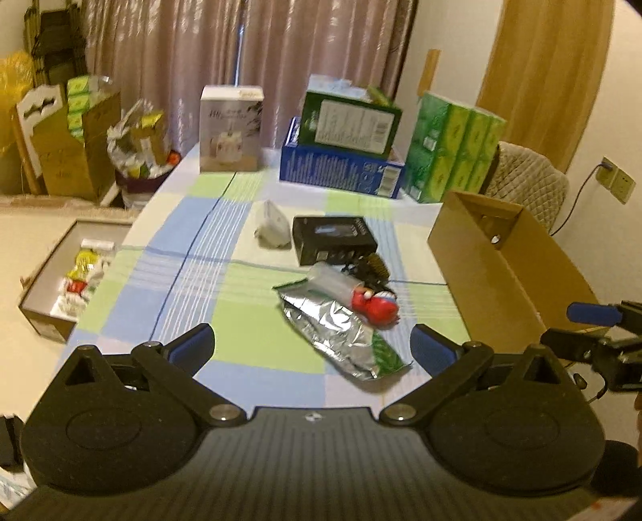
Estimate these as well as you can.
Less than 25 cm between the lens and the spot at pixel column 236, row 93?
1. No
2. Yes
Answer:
1
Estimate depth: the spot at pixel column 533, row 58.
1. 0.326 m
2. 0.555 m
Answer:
2
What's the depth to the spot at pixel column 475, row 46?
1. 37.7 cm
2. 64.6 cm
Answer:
2
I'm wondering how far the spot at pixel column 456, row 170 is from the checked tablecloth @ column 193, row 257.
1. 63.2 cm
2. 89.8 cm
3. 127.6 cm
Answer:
1
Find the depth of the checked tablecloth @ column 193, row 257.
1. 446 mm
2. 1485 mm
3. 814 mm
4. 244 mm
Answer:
1
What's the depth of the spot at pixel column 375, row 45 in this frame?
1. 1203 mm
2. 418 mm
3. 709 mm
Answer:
1
